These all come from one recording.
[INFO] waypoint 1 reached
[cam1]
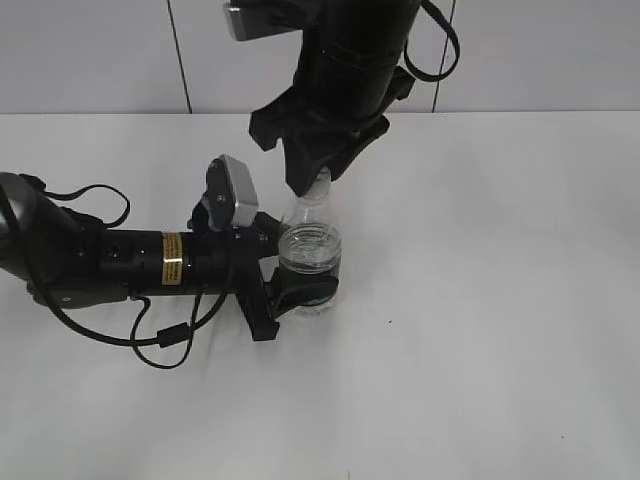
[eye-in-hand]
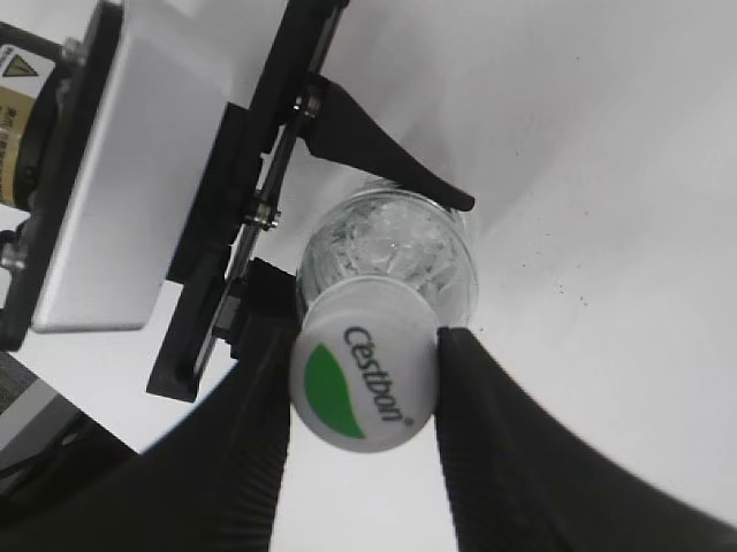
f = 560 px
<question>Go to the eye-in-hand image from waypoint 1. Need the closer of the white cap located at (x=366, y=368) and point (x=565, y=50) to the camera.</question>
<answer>the white cap located at (x=366, y=368)</answer>
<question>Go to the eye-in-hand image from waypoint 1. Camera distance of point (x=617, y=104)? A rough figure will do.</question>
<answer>26 centimeters</answer>
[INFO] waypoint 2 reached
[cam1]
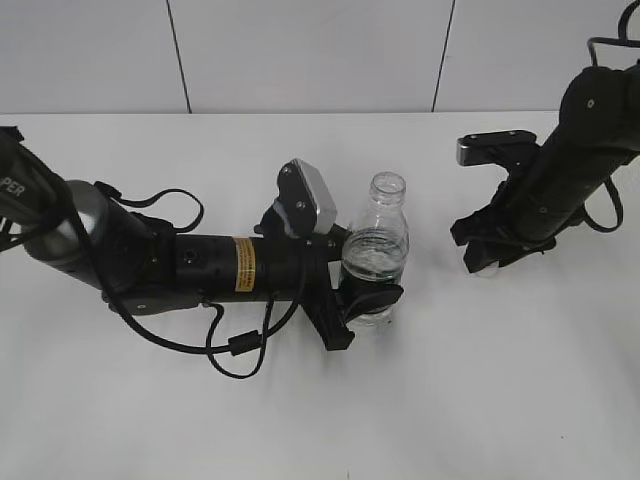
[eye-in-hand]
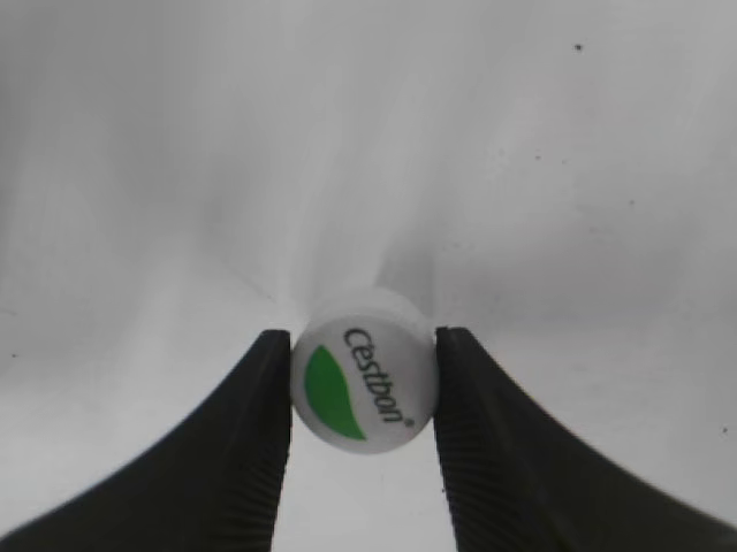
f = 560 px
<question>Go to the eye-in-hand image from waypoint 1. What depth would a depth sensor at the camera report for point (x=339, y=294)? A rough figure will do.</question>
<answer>12 centimeters</answer>
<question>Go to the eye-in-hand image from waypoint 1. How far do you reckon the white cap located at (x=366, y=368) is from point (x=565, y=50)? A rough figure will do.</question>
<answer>20 centimeters</answer>
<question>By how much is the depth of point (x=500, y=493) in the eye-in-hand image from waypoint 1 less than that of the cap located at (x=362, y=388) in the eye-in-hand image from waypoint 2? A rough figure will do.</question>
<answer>3 centimeters</answer>
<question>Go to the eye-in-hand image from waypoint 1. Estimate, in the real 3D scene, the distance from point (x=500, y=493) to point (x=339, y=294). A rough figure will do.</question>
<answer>6 centimeters</answer>
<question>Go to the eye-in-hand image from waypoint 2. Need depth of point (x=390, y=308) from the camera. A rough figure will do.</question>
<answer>12 centimeters</answer>
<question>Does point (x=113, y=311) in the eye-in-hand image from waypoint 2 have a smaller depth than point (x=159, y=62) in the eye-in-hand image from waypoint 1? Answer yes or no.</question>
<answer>no</answer>
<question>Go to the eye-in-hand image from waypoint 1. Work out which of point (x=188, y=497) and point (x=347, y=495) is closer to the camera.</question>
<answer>point (x=188, y=497)</answer>
